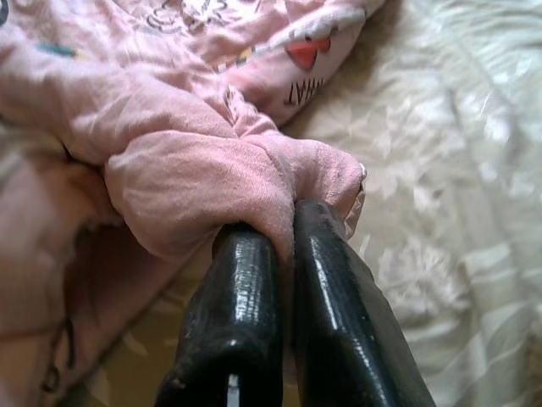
### please estimate depth for the point at (400,210)
A. 0.51 meters B. 0.16 meters C. 0.24 meters D. 0.35 meters
C

### please estimate depth for the point at (352,64)
A. 0.17 meters B. 0.08 meters C. 0.35 meters
C

### please estimate depth for the point at (130,94)
A. 0.16 meters B. 0.33 meters
A

### please estimate depth for the point at (52,311)
A. 0.18 meters B. 0.09 meters C. 0.04 meters
A

